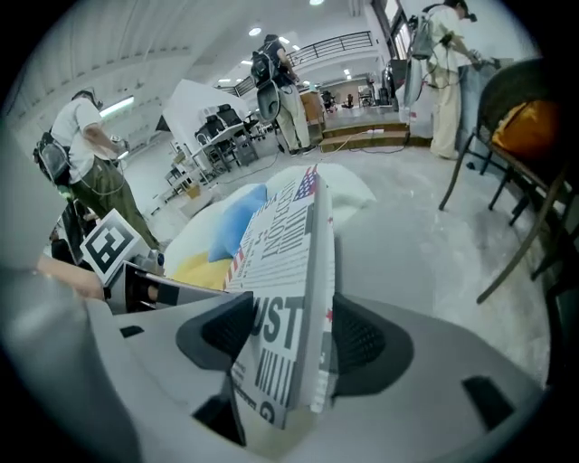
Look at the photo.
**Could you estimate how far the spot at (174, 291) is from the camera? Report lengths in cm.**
About 9.5 cm from the camera.

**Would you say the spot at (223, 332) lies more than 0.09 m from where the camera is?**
no

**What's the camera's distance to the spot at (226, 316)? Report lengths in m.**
I'd say 0.062 m.

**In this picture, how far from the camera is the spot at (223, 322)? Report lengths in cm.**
I'd estimate 5.8 cm.

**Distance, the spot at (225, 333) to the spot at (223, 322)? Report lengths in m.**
My estimate is 0.008 m.

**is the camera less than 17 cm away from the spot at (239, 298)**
yes

